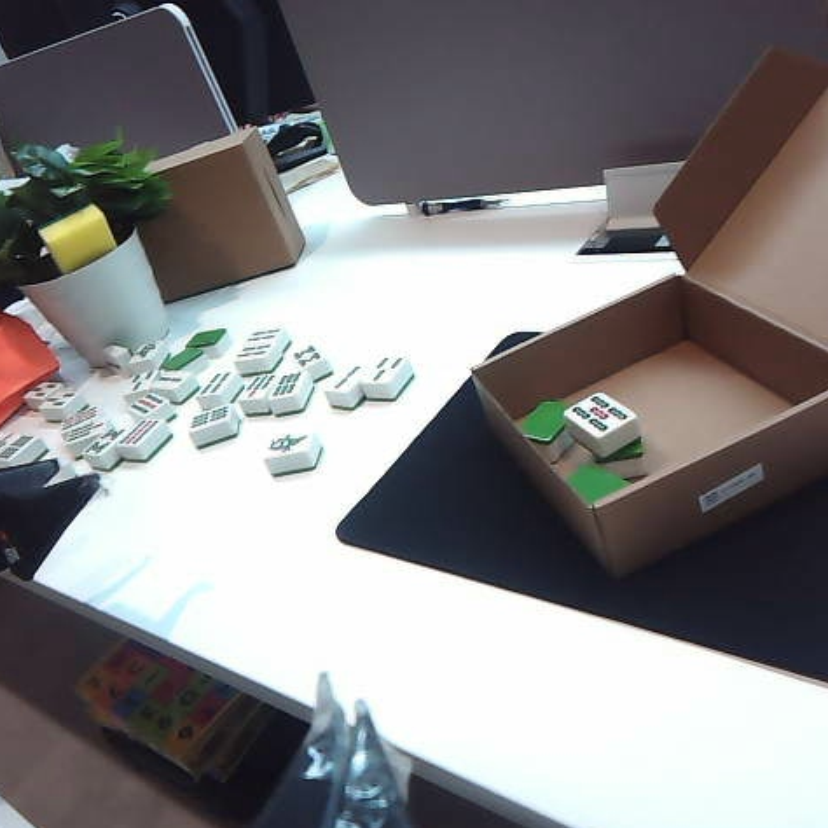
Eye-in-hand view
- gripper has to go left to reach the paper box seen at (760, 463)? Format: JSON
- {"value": false}
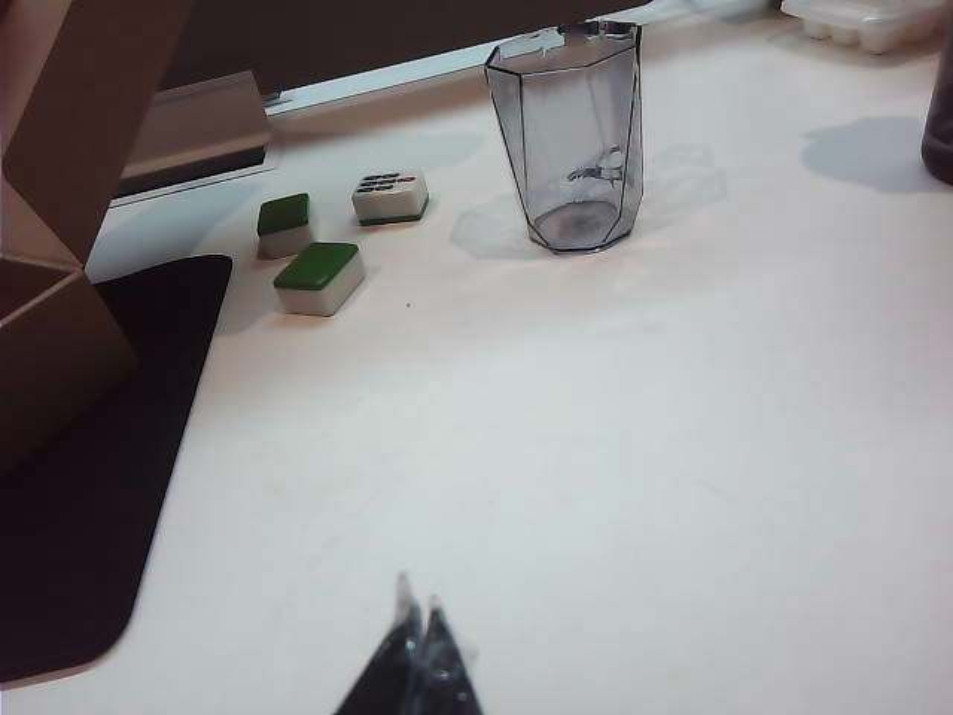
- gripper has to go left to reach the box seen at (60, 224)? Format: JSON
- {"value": true}
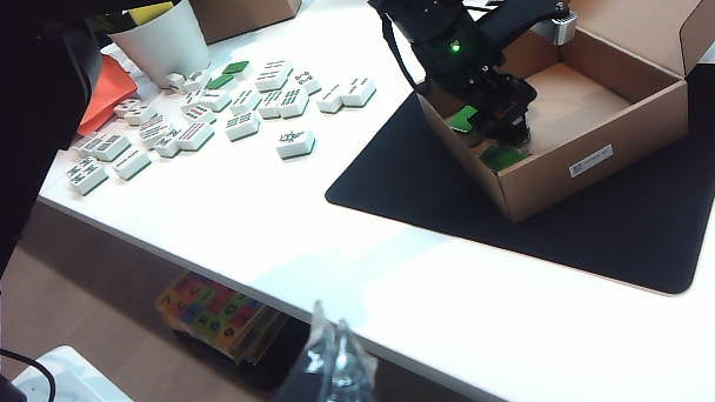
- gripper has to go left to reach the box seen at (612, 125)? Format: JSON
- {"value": false}
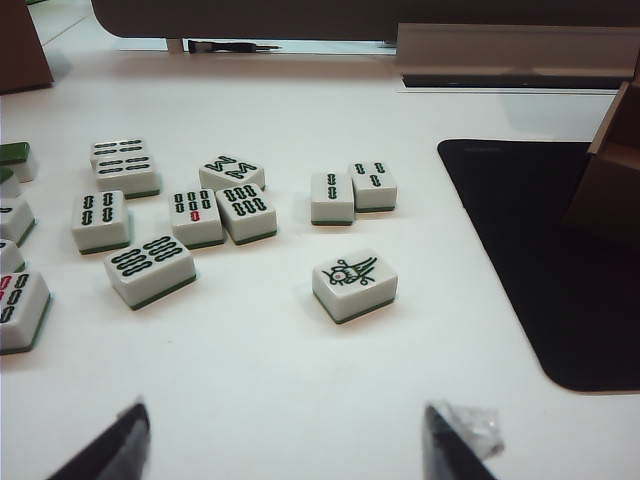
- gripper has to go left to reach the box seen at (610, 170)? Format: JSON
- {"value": false}
